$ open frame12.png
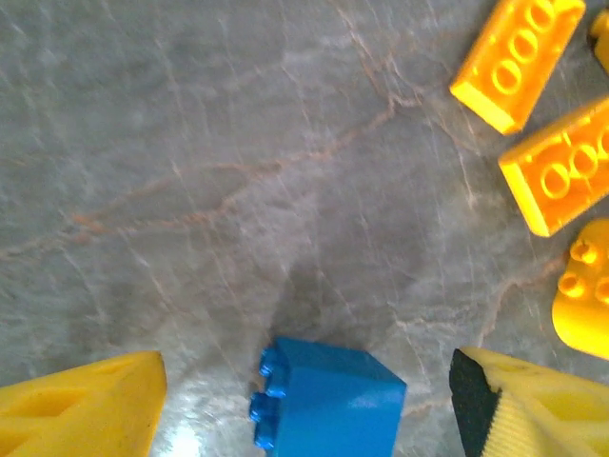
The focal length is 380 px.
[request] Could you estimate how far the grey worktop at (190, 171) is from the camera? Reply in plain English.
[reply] About 13.3 centimeters.
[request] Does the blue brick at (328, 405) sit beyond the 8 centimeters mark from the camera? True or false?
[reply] true
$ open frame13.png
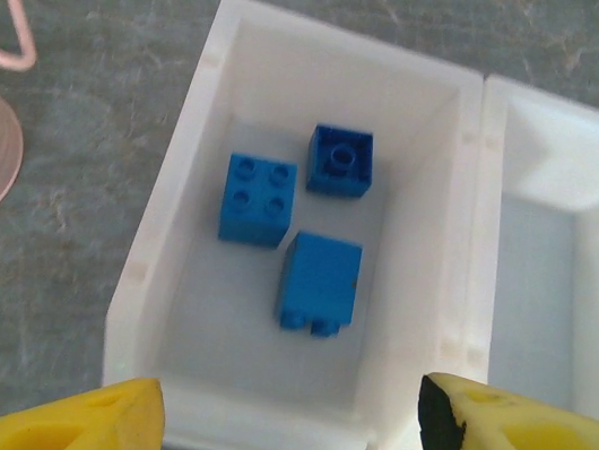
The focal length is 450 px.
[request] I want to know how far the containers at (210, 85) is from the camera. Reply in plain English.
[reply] 17.3 centimeters, roughly.
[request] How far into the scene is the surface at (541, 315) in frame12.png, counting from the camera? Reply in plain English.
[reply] I'd estimate 16.8 centimeters.
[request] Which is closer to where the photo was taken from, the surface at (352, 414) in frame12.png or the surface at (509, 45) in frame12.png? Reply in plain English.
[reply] Closer: the surface at (352, 414) in frame12.png
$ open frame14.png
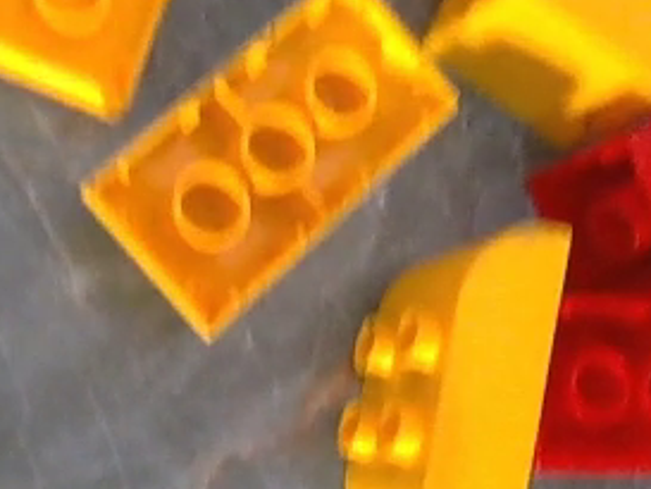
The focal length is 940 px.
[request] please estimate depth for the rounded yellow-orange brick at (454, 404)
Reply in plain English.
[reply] The camera is 15.6 centimeters from the rounded yellow-orange brick at (454, 404).
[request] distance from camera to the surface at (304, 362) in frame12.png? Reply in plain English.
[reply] Depth: 11.6 centimeters.
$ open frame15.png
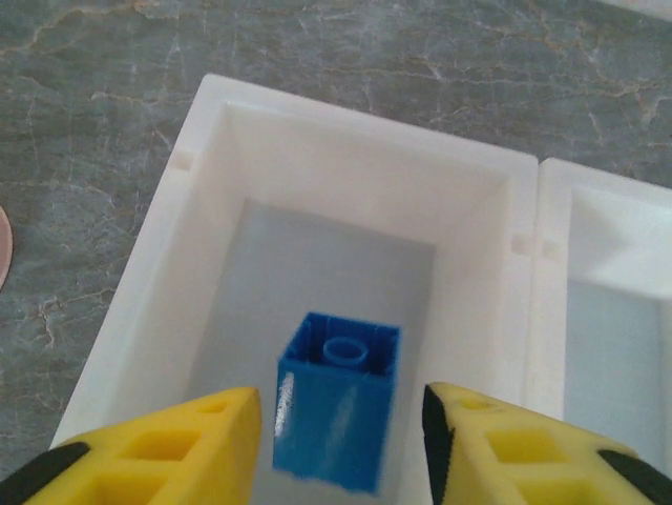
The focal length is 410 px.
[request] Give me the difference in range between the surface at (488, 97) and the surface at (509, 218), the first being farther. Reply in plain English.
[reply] I'd say 11.4 centimeters.
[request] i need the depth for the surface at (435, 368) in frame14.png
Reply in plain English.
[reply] About 16.0 centimeters.
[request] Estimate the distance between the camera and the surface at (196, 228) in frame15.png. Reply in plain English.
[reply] 13.9 centimeters or so.
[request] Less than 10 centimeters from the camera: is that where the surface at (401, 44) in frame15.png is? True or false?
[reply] false
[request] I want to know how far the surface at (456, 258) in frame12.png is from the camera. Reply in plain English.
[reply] It's about 15.8 centimeters away.
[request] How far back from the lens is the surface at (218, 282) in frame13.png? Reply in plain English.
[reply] I'd estimate 22.5 centimeters.
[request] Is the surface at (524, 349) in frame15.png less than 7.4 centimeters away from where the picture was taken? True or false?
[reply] false
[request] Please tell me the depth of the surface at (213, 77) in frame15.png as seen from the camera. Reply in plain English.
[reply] Looks like 14.1 centimeters.
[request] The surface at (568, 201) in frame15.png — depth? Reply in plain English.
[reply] I'd say 13.8 centimeters.
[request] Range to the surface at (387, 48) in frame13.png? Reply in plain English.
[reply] It's 19.7 centimeters away.
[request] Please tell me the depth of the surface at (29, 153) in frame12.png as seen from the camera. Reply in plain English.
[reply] About 12.1 centimeters.
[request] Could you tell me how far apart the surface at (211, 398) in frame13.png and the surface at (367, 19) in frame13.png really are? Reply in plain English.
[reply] About 25.7 centimeters apart.
